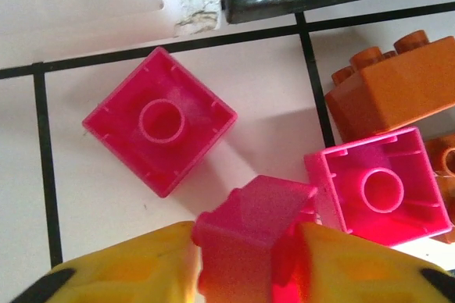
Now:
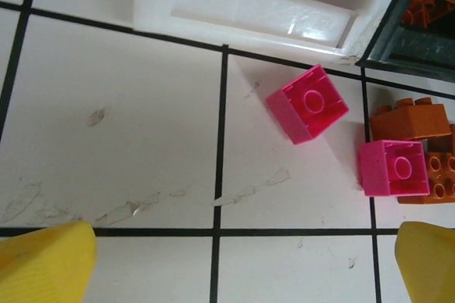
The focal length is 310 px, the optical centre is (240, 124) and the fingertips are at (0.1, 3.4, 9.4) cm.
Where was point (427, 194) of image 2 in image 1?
[447, 229]
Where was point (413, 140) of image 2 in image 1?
[391, 132]
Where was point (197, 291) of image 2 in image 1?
out of view
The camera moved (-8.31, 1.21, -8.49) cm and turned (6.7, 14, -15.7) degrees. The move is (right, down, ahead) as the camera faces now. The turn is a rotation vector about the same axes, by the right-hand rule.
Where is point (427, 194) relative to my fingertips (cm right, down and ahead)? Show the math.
Same point in image 1: (447, 229)
Lens distortion: small
Corrected for the turn = (447, 229) rotated by (-6.7, -14, 15.7) degrees = (323, 297)
Parallax in x = 323 - 427 = -104 px
Pixels from centre = 323 - 240 = 83 px
Depth = (focal length * move right - pixels from centre * move ahead) / parallax = (310 * (-8.31) - 83 * (-8.49)) / (-104) = (-2576.1 - (-704.67)) / (-104) = -1871.43 / (-104) = 18.0 cm
Right of the camera: about 11.0 cm
Down from the camera: about 4.1 cm
From the fingertips = (right, down, depth) - fingertips = (11.0, 4.1, 18.0) - (0.1, 3.4, 9.4) = (10.9, 0.7, 8.6) cm
If I closed now, would that point be between the fingertips? no
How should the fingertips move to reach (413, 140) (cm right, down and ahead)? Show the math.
Same point in image 1: (391, 132)
Lens distortion: small
Corrected for the turn = (391, 132) rotated by (-6.7, -14, 15.7) degrees = (296, 194)
Parallax in x = 296 - 413 = -117 px
Pixels from centre = 296 - 240 = 56 px
Depth = (focal length * move right - pixels from centre * move ahead) / parallax = (310 * (-8.31) - 56 * (-8.49)) / (-117) = (-2576.1 - (-475.44)) / (-117) = -2100.66 / (-117) = 18.0 cm
Right of the camera = (x - centre x) * depth / focal length = (413 - 240) * 18.0 / 310 = 10.0 cm
Down from the camera = (y - centre y) * depth / focal length = (140 - 124) * 18.0 / 310 = 0.9 cm
From the fingertips = (right, down, depth) - fingertips = (10.0, 0.9, 18.0) - (0.1, 3.4, 9.4) = (9.9, -2.5, 8.6) cm
If I closed now, would that point be between the fingertips? no
